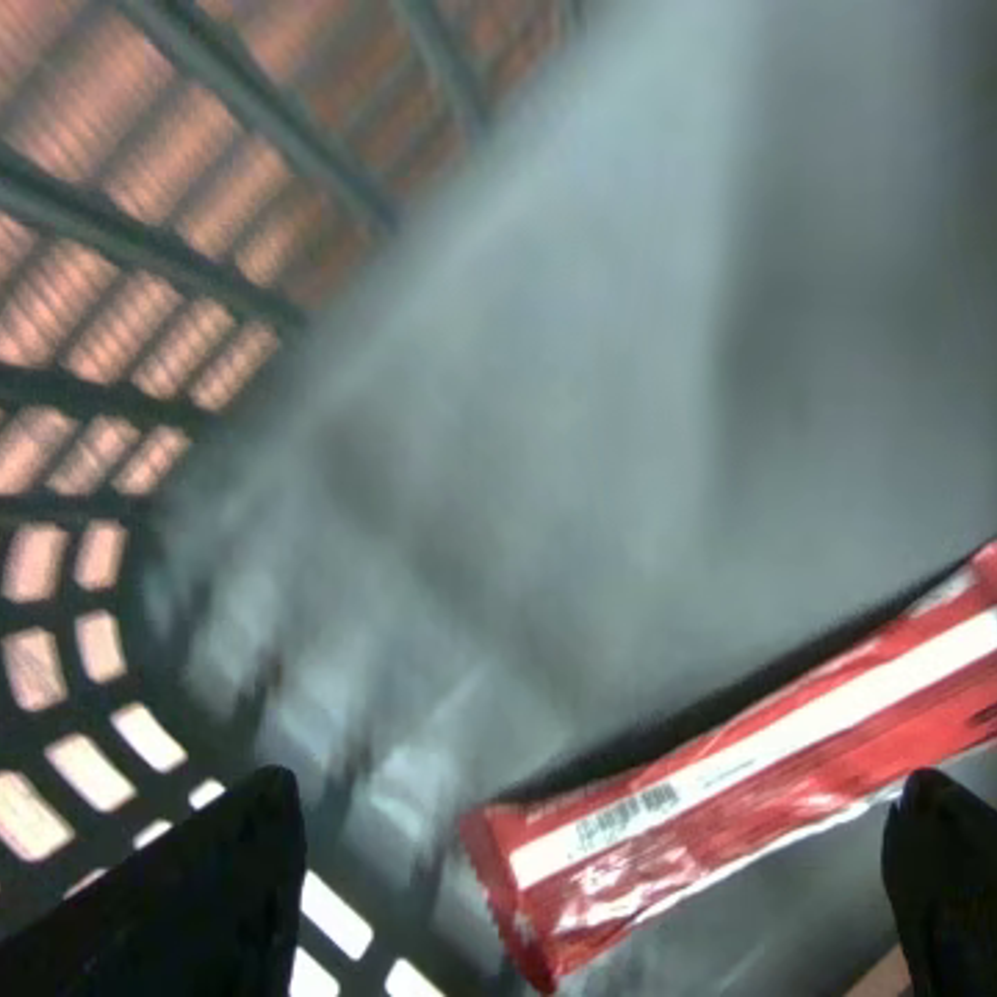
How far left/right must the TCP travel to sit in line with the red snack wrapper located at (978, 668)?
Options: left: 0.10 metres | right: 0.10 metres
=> right: 0.10 metres
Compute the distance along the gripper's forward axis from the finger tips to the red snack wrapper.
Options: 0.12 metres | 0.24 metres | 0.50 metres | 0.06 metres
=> 0.12 metres
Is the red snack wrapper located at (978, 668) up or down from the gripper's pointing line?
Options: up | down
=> down
